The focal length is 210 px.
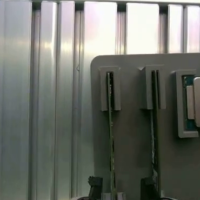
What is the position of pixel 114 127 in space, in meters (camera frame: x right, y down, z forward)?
(0.013, 0.025, 0.189)

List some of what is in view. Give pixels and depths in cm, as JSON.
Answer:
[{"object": "ram", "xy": [111, 134], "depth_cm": 16.7}]

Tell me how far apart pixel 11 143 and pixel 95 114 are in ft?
0.269

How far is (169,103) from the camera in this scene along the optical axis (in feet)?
0.615

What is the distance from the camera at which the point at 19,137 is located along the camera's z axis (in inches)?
7.79

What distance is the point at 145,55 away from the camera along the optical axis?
7.56 inches

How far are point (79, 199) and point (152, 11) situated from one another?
174 mm

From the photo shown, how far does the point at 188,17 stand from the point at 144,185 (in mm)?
161

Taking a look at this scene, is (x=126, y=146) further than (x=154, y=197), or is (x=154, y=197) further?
(x=126, y=146)

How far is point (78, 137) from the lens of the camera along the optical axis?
0.197 metres

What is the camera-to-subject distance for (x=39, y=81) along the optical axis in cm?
20.1

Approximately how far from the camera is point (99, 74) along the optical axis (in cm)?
19.2

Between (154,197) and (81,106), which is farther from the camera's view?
(81,106)

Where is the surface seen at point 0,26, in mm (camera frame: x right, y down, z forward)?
(-92, -68, 202)

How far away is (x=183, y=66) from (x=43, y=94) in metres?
0.131

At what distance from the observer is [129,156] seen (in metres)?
0.188

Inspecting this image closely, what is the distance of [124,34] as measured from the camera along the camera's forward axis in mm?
201
